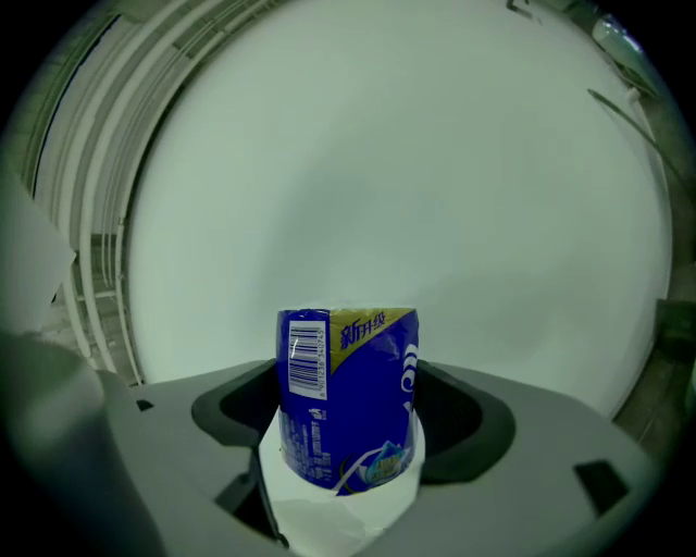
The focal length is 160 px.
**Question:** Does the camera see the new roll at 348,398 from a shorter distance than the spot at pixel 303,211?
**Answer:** yes

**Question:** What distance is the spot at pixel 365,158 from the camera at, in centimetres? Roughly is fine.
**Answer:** Depth: 19 cm.

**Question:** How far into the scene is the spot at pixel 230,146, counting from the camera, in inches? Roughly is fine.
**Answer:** Estimated at 10 in.

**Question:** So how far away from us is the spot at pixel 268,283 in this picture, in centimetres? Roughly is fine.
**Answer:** The camera is 24 cm from the spot at pixel 268,283.

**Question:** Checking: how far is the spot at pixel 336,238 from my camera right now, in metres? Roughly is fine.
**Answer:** That's 0.20 m.

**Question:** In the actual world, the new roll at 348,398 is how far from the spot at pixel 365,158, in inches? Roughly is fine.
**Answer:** Around 10 in, point to point.

